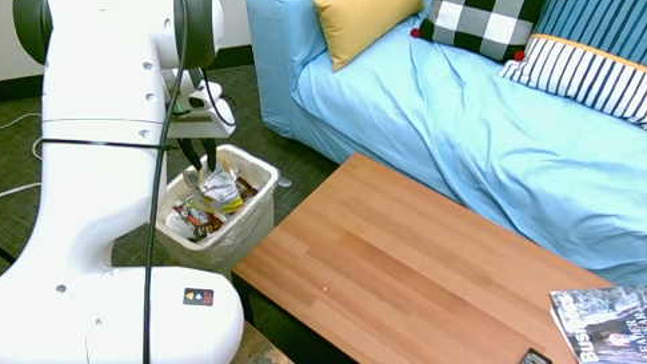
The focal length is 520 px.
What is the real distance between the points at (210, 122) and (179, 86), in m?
0.156
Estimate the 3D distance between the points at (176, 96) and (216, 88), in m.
0.132
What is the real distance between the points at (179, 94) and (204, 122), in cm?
14.3
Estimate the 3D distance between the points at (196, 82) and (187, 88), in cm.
2.1
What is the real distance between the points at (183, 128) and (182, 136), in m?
0.031
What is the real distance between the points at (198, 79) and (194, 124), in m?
0.172
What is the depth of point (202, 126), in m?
1.097
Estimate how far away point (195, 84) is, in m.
0.949
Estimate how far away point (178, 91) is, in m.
0.943
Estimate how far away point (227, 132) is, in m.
1.085
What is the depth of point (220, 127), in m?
1.082
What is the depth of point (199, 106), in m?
1.046
